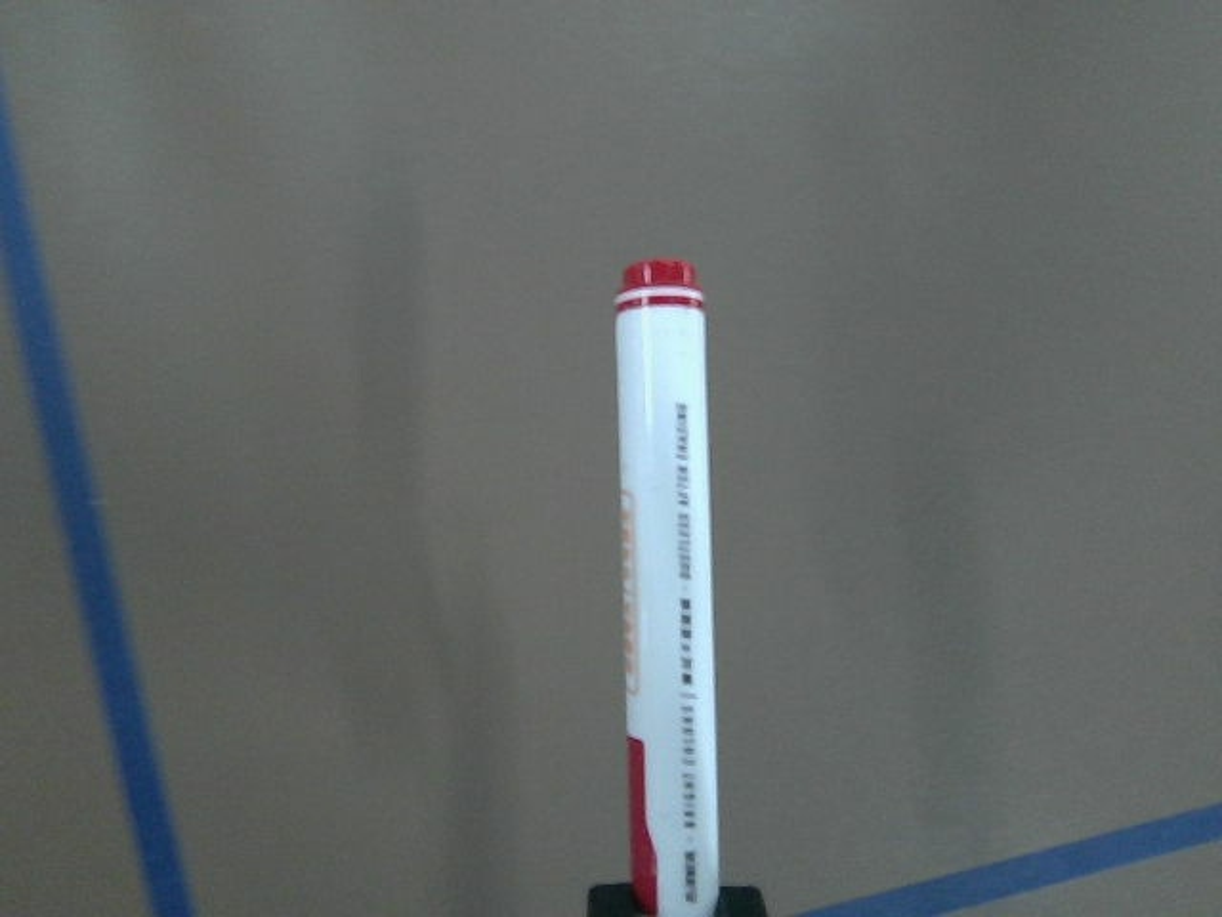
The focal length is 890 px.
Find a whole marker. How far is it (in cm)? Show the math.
Position in the image: (659, 304)
Edges: (622, 589), (710, 587)
Apparent size = sqrt((710 - 622)^2 + (589 - 587)^2) = 88 px
Real size: about 1.4 cm
Depth = focal length * real size / apparent size = 890 * 1.4 / 88 = 14.2 cm
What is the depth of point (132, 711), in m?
0.22
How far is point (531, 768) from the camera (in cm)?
23.2
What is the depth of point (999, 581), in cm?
24.8
